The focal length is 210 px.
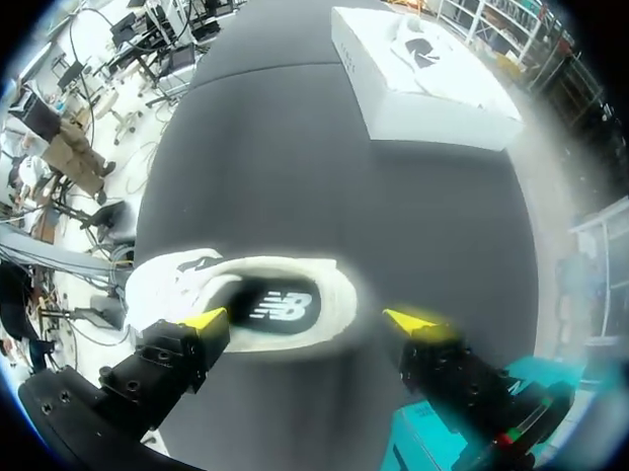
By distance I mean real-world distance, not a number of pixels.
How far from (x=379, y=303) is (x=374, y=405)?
0.140 metres

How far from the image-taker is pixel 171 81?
1.115m

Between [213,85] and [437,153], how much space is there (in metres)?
0.461

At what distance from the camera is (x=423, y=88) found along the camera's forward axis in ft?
0.621

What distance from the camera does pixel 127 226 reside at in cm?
73.8

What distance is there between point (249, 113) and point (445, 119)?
30.6cm

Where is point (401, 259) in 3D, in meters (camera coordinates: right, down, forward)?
(0.105, 0.029, 0.242)

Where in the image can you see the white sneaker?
(164,280)

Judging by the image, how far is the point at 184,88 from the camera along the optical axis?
1.250 m

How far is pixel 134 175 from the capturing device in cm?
120.6

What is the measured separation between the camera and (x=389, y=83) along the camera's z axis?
18.9 cm

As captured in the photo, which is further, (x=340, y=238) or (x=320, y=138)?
(x=320, y=138)

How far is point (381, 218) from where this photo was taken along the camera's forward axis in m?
0.255

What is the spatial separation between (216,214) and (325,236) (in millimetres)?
149

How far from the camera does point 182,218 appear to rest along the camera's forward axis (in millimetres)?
268

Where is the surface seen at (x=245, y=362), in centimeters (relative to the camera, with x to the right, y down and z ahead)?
(-8.3, 15.6, 22.0)

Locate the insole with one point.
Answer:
(285,306)

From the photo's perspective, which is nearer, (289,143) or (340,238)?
(340,238)

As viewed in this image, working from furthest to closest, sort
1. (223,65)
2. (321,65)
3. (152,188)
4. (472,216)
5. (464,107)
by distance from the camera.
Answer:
(223,65) > (321,65) > (152,188) > (472,216) > (464,107)
